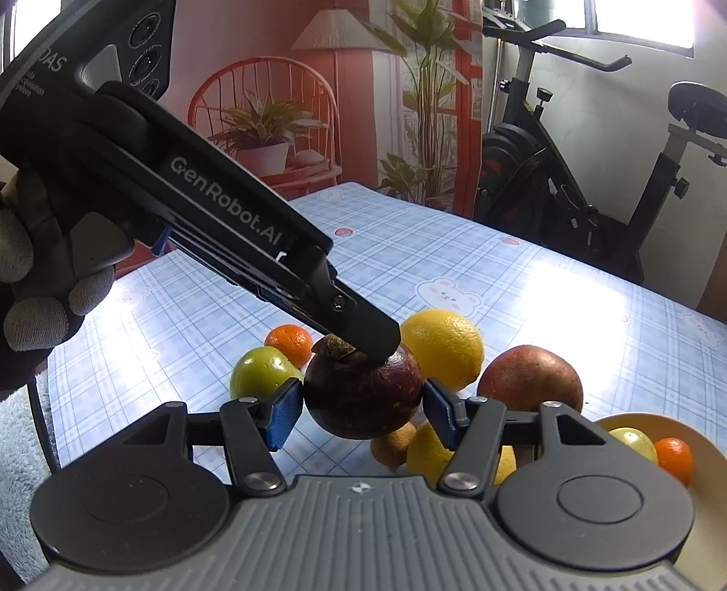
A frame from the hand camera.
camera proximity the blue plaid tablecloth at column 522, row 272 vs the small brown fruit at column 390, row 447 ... small brown fruit
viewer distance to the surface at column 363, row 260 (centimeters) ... 39.3
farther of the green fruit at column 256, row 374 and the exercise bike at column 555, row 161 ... exercise bike
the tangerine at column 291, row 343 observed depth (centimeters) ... 24.2
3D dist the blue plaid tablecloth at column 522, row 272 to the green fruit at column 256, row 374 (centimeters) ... 30.5
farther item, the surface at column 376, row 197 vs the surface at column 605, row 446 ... surface at column 376, row 197
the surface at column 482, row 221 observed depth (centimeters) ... 128.3
